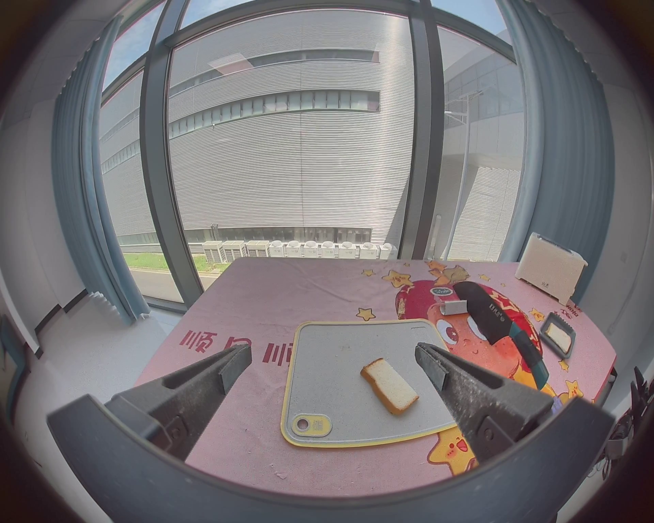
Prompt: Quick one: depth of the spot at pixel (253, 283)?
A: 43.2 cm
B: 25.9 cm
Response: A

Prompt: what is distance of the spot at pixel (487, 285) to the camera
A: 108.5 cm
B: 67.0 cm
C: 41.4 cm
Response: C

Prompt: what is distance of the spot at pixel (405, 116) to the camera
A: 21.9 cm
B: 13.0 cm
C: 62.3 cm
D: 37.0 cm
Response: C

